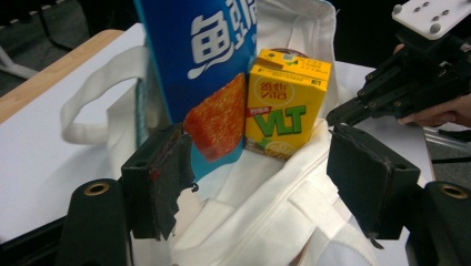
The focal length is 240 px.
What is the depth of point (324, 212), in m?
0.17
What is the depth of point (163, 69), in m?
0.14
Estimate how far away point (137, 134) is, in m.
0.14
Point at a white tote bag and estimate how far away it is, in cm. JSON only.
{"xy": [267, 216], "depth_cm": 16.5}
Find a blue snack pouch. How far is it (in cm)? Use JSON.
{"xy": [189, 54], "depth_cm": 14.9}
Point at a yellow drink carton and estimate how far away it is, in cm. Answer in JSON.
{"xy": [286, 104], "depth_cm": 21.1}
